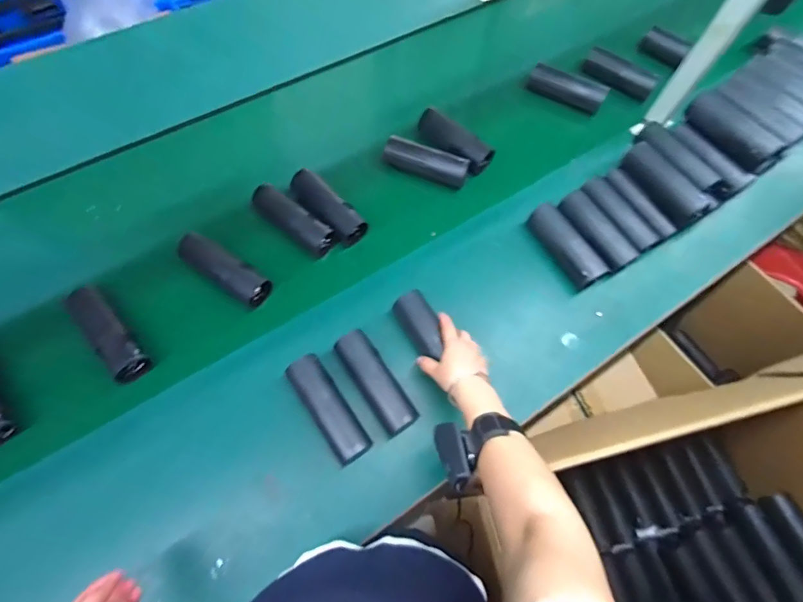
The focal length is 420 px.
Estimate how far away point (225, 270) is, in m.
0.668
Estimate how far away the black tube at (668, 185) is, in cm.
75.2
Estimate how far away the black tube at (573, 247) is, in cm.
76.2
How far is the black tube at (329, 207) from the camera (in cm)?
77.1
